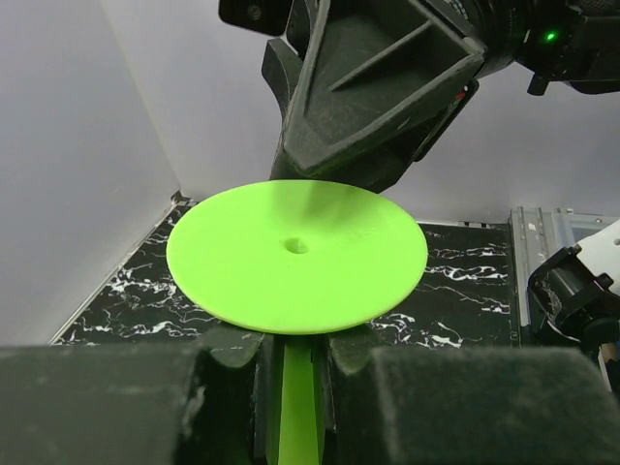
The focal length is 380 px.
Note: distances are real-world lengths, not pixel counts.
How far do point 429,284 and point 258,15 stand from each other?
1.592ft

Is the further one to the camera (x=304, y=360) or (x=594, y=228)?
(x=594, y=228)

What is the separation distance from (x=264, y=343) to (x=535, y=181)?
27.57 inches

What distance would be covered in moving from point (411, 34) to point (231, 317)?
0.122 m

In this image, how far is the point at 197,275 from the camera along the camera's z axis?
0.307 ft

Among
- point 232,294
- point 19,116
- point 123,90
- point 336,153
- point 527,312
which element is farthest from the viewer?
point 123,90

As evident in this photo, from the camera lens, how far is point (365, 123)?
0.412ft

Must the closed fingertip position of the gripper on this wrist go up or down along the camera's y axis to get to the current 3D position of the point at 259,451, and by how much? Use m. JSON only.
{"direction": "down", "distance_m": 0.023}

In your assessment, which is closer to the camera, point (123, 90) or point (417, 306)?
point (417, 306)

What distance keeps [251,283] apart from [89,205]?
739 mm

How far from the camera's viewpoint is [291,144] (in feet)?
0.384

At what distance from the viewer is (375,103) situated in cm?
13.2

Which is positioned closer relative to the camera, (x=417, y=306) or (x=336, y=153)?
(x=336, y=153)

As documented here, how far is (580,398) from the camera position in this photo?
3.1 centimetres

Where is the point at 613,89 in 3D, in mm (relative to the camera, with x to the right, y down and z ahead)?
(188, -88, 226)

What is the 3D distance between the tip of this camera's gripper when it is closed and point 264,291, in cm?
6.1

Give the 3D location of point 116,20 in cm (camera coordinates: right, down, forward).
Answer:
(-34.5, -39.7, 69.4)

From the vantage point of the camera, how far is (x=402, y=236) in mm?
108

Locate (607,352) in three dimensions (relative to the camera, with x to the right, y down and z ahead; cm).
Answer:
(35.0, 13.4, 43.0)

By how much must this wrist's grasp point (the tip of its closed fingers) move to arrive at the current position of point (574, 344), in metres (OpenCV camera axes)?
(0.299, 0.100, 0.260)

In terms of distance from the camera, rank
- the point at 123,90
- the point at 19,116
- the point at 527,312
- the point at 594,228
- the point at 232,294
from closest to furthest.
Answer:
the point at 232,294 → the point at 527,312 → the point at 19,116 → the point at 594,228 → the point at 123,90

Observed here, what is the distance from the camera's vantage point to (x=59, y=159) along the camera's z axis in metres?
0.651

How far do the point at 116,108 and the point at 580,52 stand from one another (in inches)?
30.11

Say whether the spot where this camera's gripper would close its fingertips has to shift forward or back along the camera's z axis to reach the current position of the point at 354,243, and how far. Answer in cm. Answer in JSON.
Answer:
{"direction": "back", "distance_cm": 4.3}

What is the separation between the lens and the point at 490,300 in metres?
0.553

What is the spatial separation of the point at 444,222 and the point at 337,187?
63.5 centimetres

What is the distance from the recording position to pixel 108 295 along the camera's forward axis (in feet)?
2.296
